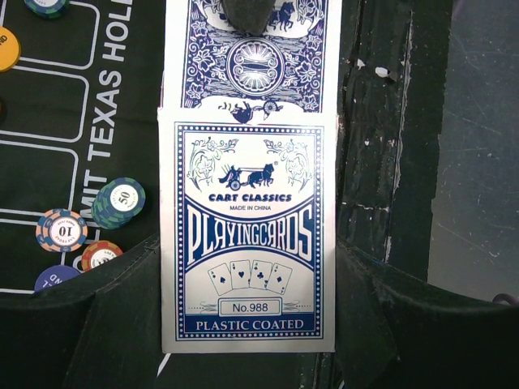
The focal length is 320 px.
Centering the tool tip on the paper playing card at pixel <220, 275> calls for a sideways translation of 0.3 inches left.
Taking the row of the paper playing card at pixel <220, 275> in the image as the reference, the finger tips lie above it.
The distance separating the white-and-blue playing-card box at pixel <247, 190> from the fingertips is 1.7 inches.
